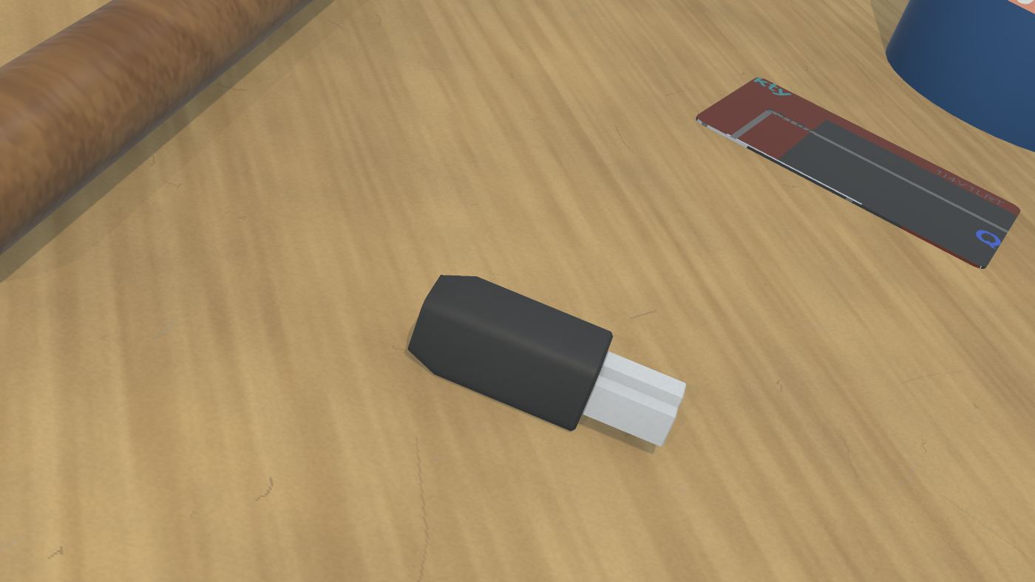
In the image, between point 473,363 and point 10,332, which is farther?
point 473,363

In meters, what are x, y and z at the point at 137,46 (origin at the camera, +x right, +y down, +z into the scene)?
(-0.071, -0.046, 0.262)

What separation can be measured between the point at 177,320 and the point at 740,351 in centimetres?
11.4

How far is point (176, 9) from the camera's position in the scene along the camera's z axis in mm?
278

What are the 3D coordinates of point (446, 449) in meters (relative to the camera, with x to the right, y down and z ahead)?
(-0.012, 0.026, 0.232)

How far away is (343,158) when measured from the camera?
0.304m

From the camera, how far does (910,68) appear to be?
468mm

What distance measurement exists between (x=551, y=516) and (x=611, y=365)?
31mm

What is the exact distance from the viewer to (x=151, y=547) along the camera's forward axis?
7.62 inches

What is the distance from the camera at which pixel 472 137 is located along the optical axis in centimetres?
33.2

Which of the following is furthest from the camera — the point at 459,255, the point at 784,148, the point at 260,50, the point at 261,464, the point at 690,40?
the point at 690,40

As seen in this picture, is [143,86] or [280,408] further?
[143,86]

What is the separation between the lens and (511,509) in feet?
0.735

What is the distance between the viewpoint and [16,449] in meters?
0.201

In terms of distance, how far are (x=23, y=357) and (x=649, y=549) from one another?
0.337ft

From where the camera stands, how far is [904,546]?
0.249 meters

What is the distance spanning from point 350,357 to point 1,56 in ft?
0.364
